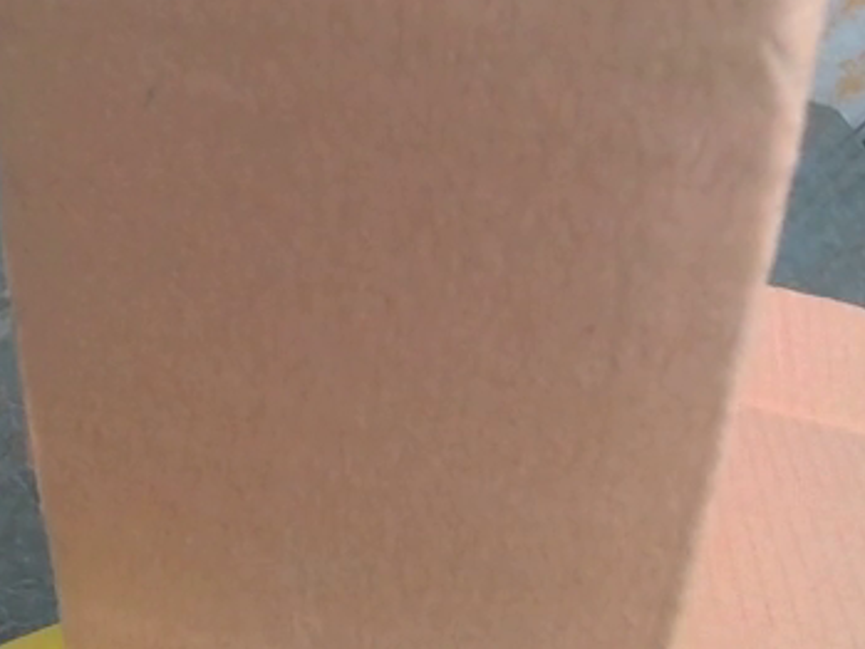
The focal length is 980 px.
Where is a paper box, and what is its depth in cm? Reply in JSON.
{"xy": [397, 130], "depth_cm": 4.7}
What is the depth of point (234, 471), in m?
0.056
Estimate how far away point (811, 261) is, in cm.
59.4
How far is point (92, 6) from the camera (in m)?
0.047
